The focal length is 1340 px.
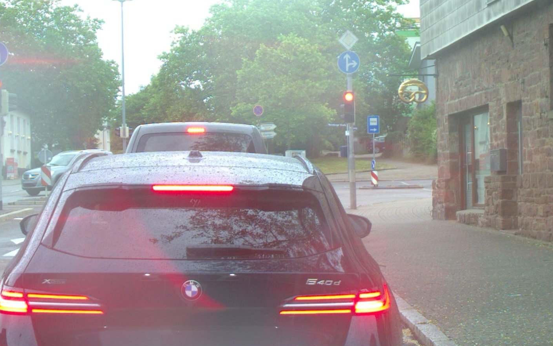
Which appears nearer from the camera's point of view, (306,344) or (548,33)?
(306,344)

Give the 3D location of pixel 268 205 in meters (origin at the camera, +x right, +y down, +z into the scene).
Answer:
(-0.03, 0.13, 5.35)

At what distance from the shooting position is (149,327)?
531 centimetres

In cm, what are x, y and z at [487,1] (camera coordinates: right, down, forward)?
(349, -281, 2226)

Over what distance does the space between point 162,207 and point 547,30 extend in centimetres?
1531

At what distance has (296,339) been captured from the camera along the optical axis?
17.4 feet

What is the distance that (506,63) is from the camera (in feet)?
73.0

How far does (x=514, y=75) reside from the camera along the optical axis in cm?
2177

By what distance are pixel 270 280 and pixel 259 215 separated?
0.86 feet

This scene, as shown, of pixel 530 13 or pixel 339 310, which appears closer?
pixel 339 310

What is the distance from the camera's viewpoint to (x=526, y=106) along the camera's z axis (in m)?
21.6

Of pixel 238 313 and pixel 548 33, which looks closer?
pixel 238 313

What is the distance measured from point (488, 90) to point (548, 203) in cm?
447

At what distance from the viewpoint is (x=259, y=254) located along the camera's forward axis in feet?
17.6

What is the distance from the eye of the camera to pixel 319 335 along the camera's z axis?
17.6 feet

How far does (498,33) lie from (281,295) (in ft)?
59.6

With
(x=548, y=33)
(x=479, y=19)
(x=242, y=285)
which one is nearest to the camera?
(x=242, y=285)

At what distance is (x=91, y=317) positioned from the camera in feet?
17.6

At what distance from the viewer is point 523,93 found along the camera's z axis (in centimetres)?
2121

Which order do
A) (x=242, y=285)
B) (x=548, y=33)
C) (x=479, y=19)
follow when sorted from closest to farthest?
(x=242, y=285)
(x=548, y=33)
(x=479, y=19)

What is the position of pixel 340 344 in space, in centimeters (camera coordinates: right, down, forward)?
(25, 68, 536)

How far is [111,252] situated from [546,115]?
15401mm

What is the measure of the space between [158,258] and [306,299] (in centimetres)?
61
